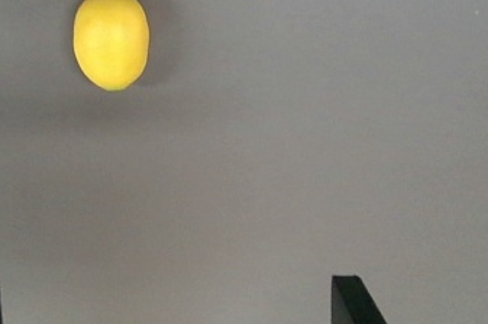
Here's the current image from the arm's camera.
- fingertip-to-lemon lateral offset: 6.3 cm to the left
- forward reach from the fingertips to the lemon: 31.5 cm
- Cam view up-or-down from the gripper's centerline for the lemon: Up
